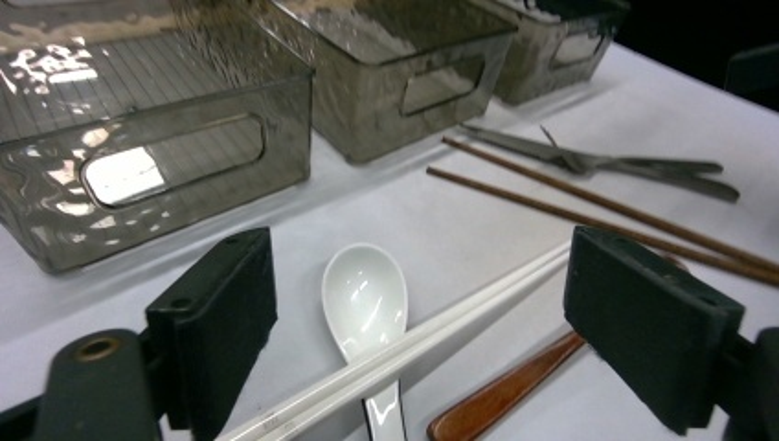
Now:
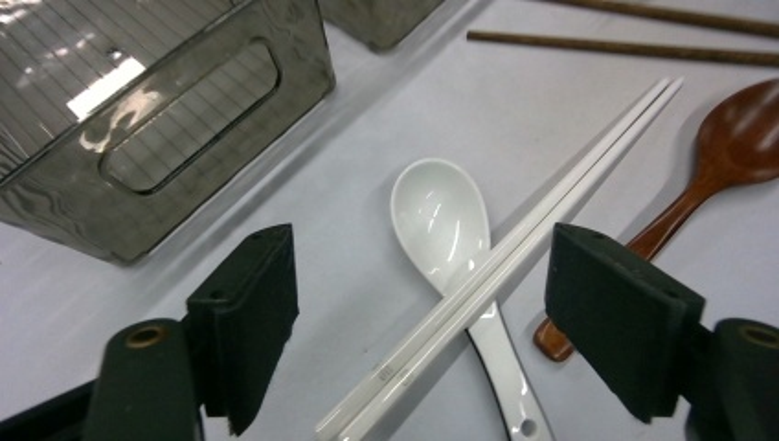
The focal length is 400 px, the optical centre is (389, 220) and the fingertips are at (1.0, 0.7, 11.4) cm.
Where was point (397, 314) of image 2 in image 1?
[302, 378]
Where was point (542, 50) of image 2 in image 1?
[485, 194]
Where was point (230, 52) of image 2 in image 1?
[229, 118]
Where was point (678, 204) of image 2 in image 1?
[570, 337]
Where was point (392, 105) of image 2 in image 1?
[351, 204]
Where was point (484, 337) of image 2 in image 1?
[379, 414]
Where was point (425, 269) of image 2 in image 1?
[339, 337]
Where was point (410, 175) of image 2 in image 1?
[349, 253]
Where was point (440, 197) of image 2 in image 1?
[369, 276]
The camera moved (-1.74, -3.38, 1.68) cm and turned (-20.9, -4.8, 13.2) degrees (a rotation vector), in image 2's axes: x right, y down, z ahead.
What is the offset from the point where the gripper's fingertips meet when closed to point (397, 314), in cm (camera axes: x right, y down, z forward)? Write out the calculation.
In image 1: (302, 378)
Lens distortion: small
Corrected for the turn = (302, 378) rotated by (20.9, 4.8, -13.2) degrees = (361, 235)
Disparity in y = 235 - 314 = -79 px
Pixels from centre = 235 - 220 = 15 px
Depth = (focal length · move down - pixels from centre · move ahead) / disparity = (400 · (-3.38) - 15 · 1.68) / (-79) = (-1352 - 25.2) / (-79) = -1377.2 / (-79) = 17.4 cm
Right of the camera = (x - centre x) · depth / focal length = (397 - 389) · 17.4 / 400 = 0.3 cm
Down from the camera = (y - centre y) · depth / focal length = (314 - 220) · 17.4 / 400 = 4.1 cm
From the fingertips = (right, down, depth) - fingertips = (0.3, 4.1, 17.4) - (1.0, 0.7, 11.4) = (-0.7, 3.4, 6.0) cm
Between the fingers? no
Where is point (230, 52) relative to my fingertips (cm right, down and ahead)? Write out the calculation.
In image 1: (229, 118)
Lens distortion: small
Corrected for the turn = (229, 118) rotated by (20.9, 4.8, -13.2) degrees = (206, -9)
Disparity in y = -9 - 52 = -61 px
Pixels from centre = -9 - 220 = -229 px
Depth = (focal length · move down - pixels from centre · move ahead) / disparity = (400 · (-3.38) - (-229) · 1.68) / (-61) = (-1352 - (-384.72)) / (-61) = -967.28 / (-61) = 15.9 cm
Right of the camera = (x - centre x) · depth / focal length = (230 - 389) · 15.9 / 400 = -6.3 cm
Down from the camera = (y - centre y) · depth / focal length = (52 - 220) · 15.9 / 400 = -6.7 cm
From the fingertips = (right, down, depth) - fingertips = (-6.3, -6.7, 15.9) - (1.0, 0.7, 11.4) = (-7.3, -7.4, 4.5) cm
Between the fingers? no
